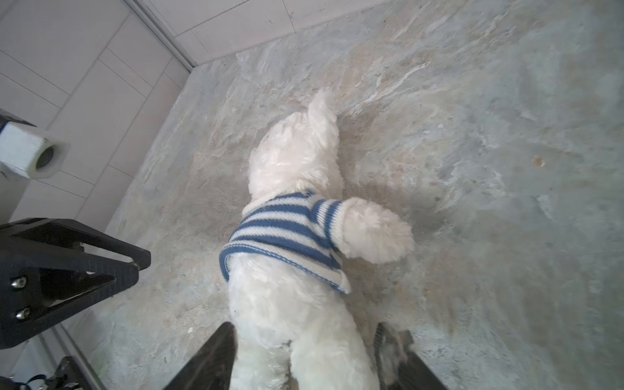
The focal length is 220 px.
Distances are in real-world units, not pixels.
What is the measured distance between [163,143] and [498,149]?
0.678 metres

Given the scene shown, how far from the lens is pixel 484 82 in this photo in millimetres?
255

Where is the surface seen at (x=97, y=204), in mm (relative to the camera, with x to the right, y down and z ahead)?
(-542, -15, 585)

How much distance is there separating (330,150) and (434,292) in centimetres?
16.2

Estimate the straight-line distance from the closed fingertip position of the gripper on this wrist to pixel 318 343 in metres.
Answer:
0.070

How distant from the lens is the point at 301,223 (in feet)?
0.560

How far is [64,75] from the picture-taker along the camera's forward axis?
51.2 cm

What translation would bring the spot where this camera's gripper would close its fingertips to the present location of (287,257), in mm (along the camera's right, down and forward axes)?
(-8, -18, 61)

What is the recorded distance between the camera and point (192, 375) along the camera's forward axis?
0.066 meters

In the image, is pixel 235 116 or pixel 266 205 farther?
pixel 235 116

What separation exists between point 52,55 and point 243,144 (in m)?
0.495

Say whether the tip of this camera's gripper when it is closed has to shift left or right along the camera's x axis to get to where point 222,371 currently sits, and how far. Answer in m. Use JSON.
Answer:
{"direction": "left", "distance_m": 0.027}

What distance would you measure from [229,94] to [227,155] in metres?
0.180

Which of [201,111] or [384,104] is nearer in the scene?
[384,104]

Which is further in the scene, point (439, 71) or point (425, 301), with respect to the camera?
point (439, 71)

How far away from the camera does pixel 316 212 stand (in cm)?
17.3

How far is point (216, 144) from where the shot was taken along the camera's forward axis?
46.3cm

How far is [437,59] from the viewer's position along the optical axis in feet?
0.968

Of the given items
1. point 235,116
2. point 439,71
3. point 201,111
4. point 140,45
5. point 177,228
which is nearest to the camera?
point 439,71

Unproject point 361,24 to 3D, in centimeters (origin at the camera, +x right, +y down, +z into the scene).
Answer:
(11.0, -31.2, 39.4)

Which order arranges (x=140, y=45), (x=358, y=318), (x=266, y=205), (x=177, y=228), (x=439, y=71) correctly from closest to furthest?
(x=266, y=205)
(x=358, y=318)
(x=439, y=71)
(x=177, y=228)
(x=140, y=45)

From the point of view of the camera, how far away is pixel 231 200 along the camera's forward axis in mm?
378

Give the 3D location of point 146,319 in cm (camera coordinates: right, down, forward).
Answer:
(-25.6, 17.0, 36.5)

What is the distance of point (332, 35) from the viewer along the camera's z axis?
0.421 metres

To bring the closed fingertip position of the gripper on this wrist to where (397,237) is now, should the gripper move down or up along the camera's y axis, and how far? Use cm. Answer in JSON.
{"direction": "up", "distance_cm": 3.1}

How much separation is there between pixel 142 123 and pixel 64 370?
56.9 centimetres

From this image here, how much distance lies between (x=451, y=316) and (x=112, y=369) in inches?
19.47
